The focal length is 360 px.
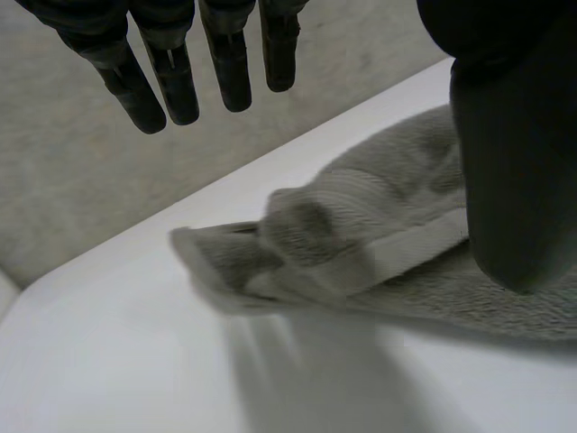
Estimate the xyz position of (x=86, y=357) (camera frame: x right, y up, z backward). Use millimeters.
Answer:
(-212, -144, -365)

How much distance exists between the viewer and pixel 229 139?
26.33 inches

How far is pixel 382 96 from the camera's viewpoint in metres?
0.706

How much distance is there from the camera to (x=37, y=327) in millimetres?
475

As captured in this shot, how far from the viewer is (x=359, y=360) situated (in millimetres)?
247

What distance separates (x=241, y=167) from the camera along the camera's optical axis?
691 mm

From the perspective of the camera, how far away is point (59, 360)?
381mm

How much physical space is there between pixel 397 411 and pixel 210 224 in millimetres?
387

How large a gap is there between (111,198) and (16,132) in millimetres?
170

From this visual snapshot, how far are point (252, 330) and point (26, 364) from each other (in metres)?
0.295

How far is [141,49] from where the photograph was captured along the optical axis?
1.879 ft

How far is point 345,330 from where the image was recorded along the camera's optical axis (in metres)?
0.271

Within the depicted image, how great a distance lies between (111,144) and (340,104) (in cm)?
43.6

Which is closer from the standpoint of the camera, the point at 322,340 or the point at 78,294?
the point at 322,340

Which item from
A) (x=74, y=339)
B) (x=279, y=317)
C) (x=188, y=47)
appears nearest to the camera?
(x=279, y=317)

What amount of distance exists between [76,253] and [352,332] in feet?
1.915

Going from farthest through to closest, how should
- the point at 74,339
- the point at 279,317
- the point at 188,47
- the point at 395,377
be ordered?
the point at 188,47 > the point at 74,339 > the point at 279,317 > the point at 395,377

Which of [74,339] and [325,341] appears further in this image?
[74,339]

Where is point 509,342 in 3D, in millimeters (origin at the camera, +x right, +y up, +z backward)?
(139, -77, -221)

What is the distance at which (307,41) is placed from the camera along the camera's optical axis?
25.68 inches

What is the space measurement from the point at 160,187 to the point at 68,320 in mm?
283

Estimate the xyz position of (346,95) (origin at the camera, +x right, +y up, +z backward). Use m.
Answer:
(0.115, 0.251, -0.712)

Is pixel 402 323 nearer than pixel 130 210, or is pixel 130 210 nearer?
pixel 402 323
